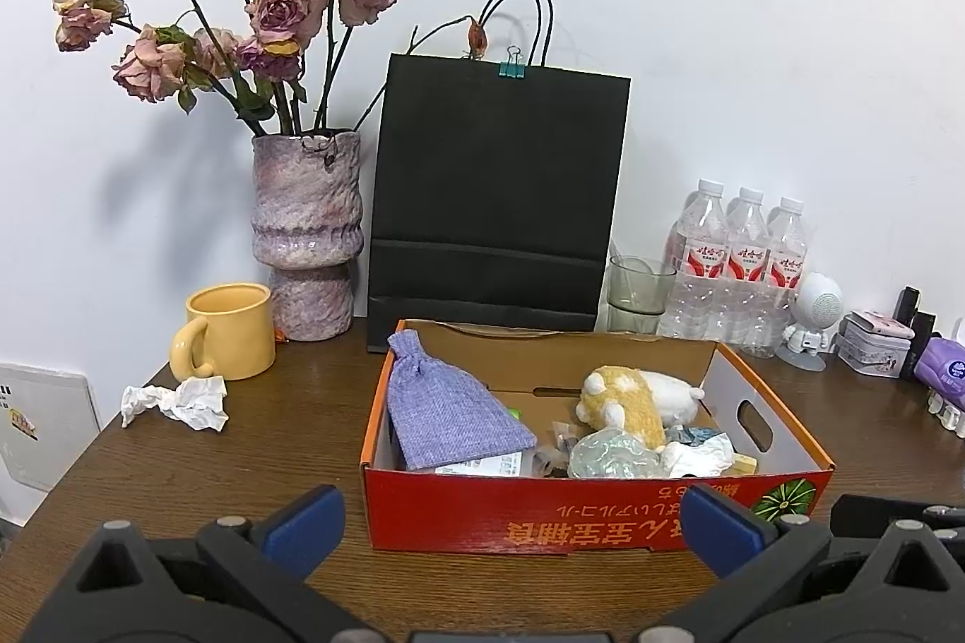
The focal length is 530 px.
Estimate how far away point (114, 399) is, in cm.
73.6
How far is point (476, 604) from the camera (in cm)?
29.6
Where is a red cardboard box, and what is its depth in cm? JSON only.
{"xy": [588, 519], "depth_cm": 32.0}
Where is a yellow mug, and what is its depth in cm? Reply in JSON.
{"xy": [227, 332], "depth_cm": 46.9}
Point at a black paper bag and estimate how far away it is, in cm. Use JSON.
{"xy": [496, 205], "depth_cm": 53.4}
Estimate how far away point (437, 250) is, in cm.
54.7
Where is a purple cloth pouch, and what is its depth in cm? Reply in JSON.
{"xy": [446, 413], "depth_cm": 36.3}
